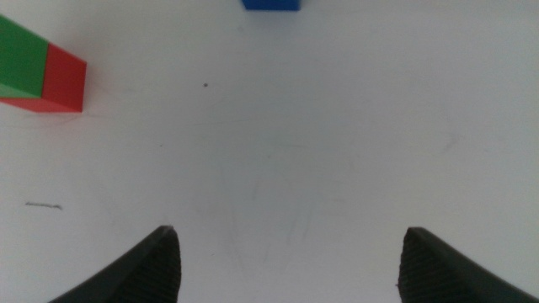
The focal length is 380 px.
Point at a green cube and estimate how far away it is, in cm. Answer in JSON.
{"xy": [23, 46], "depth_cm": 27.9}
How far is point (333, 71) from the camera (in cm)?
32.4
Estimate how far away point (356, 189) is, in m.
0.306
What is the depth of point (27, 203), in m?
0.352
